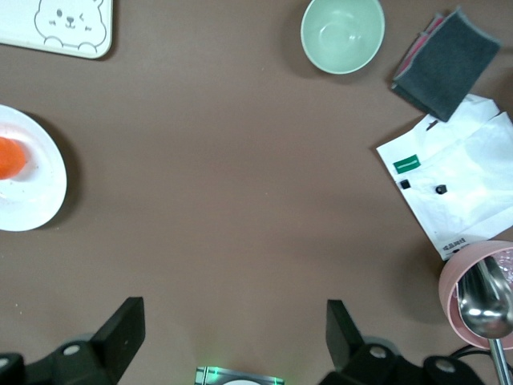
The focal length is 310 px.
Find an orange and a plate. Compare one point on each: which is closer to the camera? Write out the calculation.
Orange: pixel (9, 158), depth ≈ 51.4 cm
Plate: pixel (35, 196), depth ≈ 57.5 cm
Depths: 51.4 < 57.5
Closer to the camera: orange
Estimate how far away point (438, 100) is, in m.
0.51
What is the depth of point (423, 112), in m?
0.53
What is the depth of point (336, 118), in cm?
53.5
